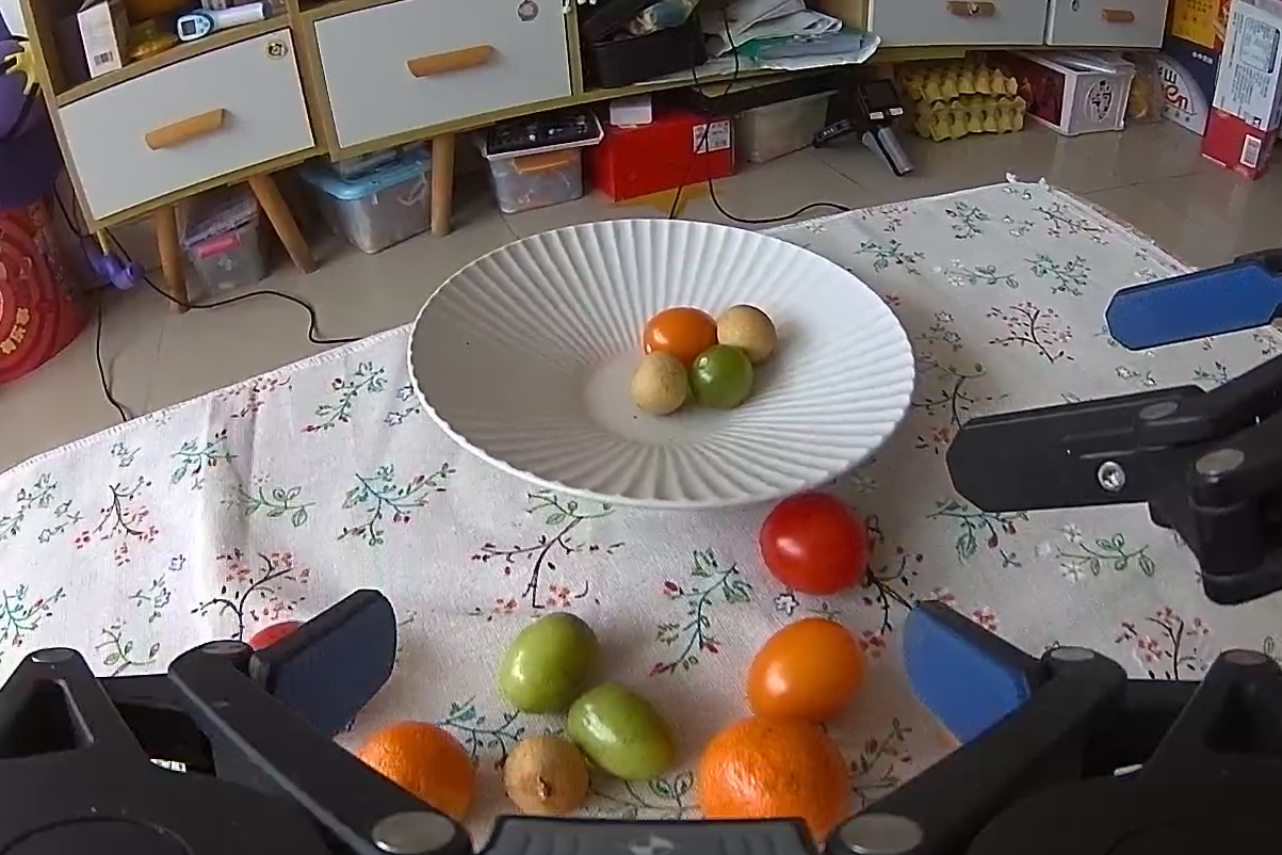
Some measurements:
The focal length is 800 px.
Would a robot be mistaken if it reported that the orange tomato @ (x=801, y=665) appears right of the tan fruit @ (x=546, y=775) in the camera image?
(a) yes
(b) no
b
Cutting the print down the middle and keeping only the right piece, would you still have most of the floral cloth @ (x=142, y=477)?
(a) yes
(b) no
b
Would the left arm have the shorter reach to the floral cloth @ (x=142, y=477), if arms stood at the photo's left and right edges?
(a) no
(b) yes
b
